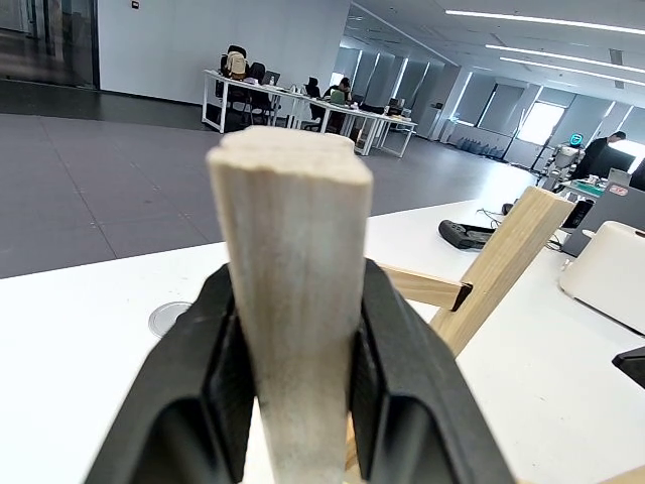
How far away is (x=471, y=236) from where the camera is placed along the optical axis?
75.8 centimetres

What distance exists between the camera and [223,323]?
6.1cm

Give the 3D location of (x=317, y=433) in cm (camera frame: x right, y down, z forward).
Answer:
(0.0, 4.8, 8.1)

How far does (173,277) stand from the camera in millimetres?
389

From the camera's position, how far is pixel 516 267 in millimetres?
178

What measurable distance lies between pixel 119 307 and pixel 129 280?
46mm

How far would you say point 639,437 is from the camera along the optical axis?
358 millimetres

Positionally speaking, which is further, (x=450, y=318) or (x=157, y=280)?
(x=157, y=280)

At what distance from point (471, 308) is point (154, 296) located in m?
0.33

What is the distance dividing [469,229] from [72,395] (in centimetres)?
83.0

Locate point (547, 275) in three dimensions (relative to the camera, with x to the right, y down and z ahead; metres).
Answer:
(0.561, 0.059, 0.743)

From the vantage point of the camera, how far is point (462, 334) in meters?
0.20

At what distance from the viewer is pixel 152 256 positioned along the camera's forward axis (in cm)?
41.5

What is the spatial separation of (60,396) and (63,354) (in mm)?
44

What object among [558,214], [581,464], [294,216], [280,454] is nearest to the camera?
[294,216]

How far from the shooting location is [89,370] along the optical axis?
263 mm
